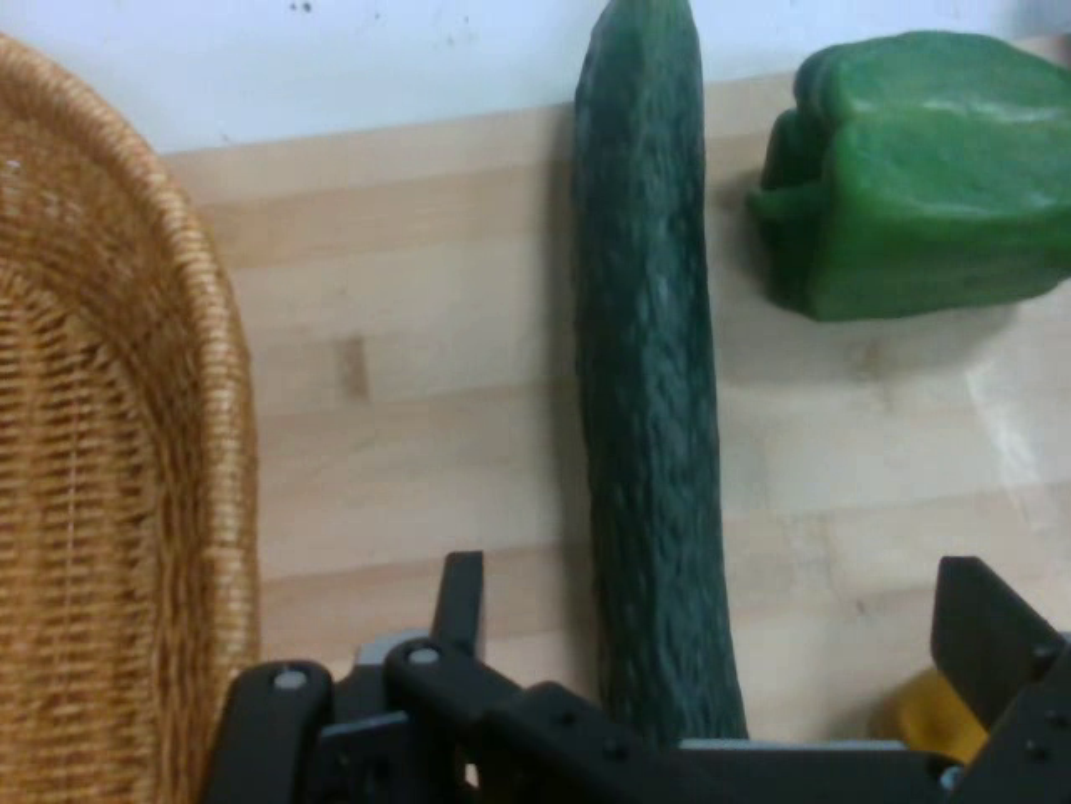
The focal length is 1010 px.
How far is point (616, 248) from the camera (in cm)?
25.8
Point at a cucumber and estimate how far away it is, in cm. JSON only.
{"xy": [645, 339], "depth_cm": 25.0}
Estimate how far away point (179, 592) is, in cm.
26.7
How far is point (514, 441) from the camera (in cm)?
28.2
